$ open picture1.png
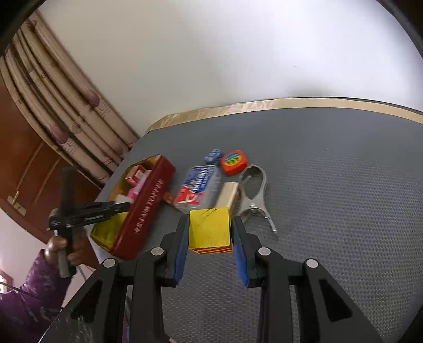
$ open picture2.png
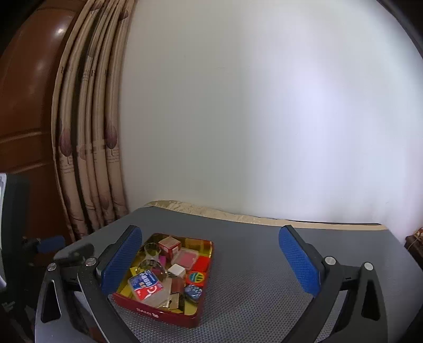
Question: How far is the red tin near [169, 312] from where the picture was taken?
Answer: I'd estimate 18.7 cm.

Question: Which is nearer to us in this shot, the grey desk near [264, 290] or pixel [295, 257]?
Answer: Pixel [295, 257], by the look of it.

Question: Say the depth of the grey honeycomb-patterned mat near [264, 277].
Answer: It's about 32.4 cm away.

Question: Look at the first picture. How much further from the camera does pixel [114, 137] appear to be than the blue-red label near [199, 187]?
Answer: by 57.2 cm

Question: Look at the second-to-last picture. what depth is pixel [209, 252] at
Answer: It's 12.0 cm away.

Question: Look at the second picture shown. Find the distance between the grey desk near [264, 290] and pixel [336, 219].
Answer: About 49.8 cm.

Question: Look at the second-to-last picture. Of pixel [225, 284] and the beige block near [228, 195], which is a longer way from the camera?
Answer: The more distant is the beige block near [228, 195].

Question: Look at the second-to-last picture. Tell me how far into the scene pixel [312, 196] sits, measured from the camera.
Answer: Maybe 19.1 cm.

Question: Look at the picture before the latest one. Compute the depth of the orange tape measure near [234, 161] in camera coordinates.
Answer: 28.1 cm.

